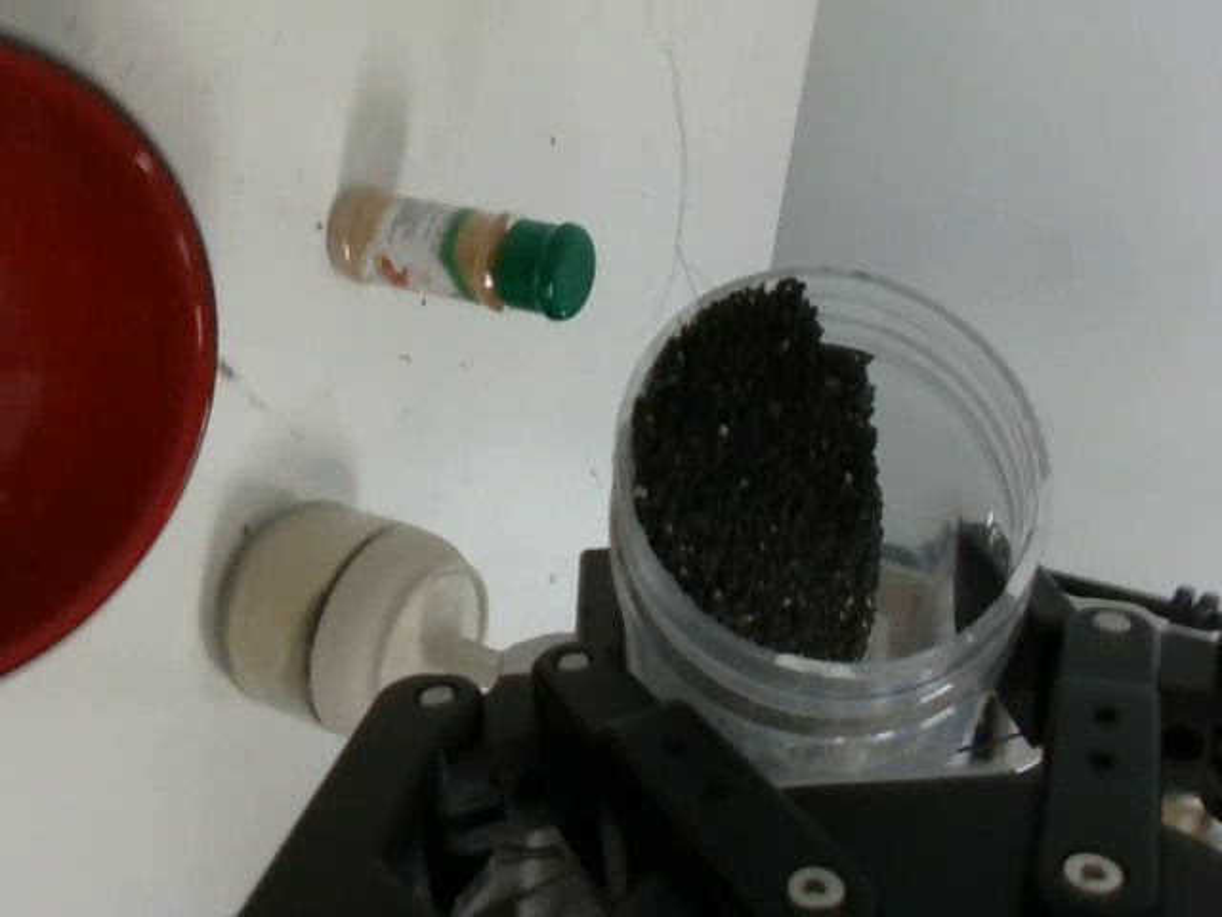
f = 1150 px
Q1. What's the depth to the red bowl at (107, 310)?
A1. 0.323 m

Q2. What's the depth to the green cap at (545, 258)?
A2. 0.409 m

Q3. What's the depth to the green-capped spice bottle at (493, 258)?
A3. 0.418 m

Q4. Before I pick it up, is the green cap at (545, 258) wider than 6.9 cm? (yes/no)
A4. No

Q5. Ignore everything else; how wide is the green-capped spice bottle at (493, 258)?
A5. 0.032 m

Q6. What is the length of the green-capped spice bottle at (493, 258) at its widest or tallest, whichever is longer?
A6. 0.107 m

